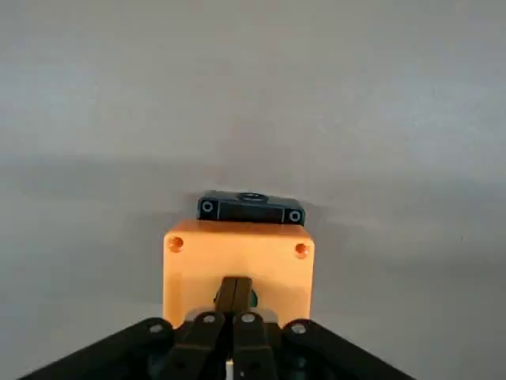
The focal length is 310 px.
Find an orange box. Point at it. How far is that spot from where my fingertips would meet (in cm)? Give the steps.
Where the fingertips would meet: pixel (238, 294), depth ≈ 15.6 cm
Orange box: pixel (204, 251), depth ≈ 15.9 cm
Forward = object depth − fingertip depth = 15.9 − 15.6 = 0.3 cm
Right of the fingertips ≈ -1.8 cm
Down from the fingertips ≈ -2.1 cm
Straight-line distance = √(forward² + right² + down²) = √(0.3² + (-1.8)² + (-2.1)²) = 2.8 cm
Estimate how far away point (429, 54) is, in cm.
21.0
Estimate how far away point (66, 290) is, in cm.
24.1
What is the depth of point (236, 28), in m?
0.21
